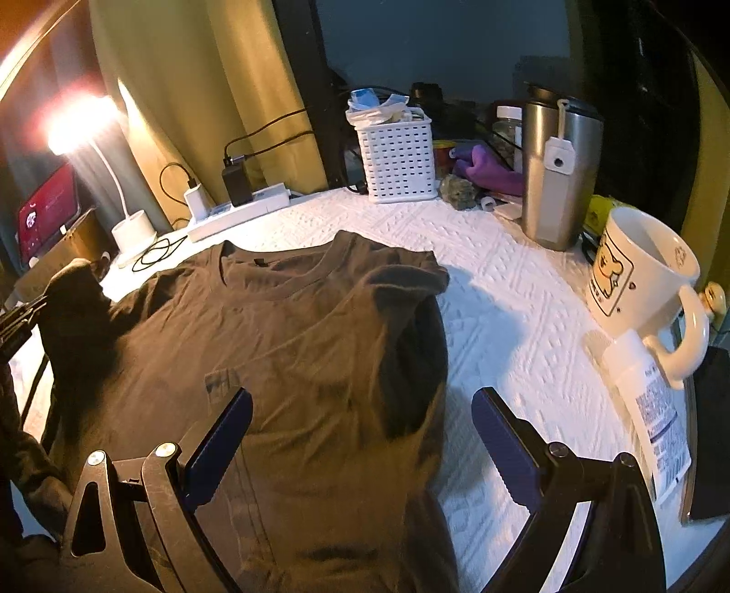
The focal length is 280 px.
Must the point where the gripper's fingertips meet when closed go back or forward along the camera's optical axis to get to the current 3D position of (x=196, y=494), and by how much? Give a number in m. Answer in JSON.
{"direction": "back", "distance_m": 0.072}

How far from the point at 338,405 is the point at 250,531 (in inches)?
3.88

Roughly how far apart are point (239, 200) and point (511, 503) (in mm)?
504

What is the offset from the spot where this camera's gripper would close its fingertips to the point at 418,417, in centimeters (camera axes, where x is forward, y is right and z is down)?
(1.4, 2.9, 2.0)

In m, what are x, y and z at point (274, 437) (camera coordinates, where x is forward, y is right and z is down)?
(0.159, -0.055, 0.078)

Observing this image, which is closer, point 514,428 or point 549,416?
point 514,428

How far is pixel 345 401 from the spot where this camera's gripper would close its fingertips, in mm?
38

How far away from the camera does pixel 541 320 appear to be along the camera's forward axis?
189 mm

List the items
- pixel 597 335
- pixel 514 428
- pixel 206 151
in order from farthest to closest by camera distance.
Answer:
pixel 206 151, pixel 597 335, pixel 514 428

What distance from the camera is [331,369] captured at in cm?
17.7

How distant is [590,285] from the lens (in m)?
0.184

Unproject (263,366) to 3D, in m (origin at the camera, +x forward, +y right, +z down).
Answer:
(0.199, -0.074, 0.040)

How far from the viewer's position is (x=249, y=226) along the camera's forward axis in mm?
408

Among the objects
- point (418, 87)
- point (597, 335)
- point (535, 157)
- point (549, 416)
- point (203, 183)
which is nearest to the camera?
point (549, 416)

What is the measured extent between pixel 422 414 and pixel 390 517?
0.192ft

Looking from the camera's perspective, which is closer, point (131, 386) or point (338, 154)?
point (131, 386)

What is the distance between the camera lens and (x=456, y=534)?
10.6cm

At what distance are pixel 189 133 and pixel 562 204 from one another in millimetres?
540

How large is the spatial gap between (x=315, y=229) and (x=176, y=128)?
1.079 ft

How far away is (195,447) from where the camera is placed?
0.067 m

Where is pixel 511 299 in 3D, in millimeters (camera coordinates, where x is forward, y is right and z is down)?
(210, 123, -11)

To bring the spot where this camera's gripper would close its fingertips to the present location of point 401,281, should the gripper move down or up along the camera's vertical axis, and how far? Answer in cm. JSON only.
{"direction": "up", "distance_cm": 5.8}

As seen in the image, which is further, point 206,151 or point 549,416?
point 206,151

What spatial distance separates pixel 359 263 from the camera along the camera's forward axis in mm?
256

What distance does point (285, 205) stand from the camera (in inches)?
17.00

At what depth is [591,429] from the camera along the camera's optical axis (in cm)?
12.2

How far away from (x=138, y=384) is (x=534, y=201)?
0.424 m
